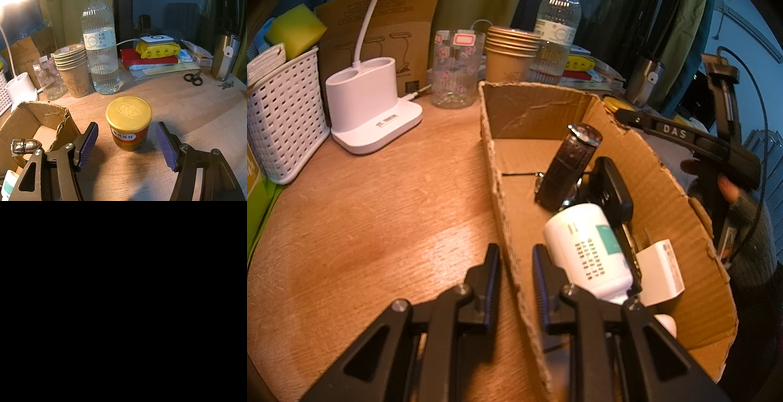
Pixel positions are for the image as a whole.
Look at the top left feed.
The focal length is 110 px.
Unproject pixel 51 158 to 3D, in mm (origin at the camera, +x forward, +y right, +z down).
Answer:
(64, -53, 44)

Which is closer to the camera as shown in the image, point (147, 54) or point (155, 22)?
point (147, 54)

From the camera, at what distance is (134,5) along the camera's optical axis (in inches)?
13.92

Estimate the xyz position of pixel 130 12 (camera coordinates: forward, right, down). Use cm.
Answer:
(32.7, 2.1, -32.1)

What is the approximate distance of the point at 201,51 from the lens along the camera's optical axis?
313 mm

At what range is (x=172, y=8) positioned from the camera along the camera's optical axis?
1.244ft

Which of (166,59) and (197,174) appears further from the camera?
(166,59)

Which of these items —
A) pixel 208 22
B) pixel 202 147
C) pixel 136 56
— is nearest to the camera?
pixel 202 147

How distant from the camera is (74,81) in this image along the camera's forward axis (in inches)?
8.79

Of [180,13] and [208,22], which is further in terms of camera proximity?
[208,22]

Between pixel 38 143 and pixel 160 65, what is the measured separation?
35.9 centimetres

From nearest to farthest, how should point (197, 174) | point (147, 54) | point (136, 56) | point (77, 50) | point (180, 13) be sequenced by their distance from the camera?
point (197, 174) < point (77, 50) < point (147, 54) < point (136, 56) < point (180, 13)

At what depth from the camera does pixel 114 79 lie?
0.24 metres

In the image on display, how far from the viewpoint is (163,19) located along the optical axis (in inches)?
16.21

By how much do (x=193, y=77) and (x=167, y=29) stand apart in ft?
1.05

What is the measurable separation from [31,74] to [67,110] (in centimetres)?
26.1

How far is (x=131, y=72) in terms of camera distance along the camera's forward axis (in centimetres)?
32.6

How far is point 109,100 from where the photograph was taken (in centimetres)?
24.7

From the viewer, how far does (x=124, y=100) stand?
0.487 ft

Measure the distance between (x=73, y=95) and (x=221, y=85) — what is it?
1.379ft

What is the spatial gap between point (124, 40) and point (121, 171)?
40.0 centimetres

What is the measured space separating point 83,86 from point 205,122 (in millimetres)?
268

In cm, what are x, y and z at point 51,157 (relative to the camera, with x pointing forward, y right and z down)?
(6.5, -5.4, 4.3)
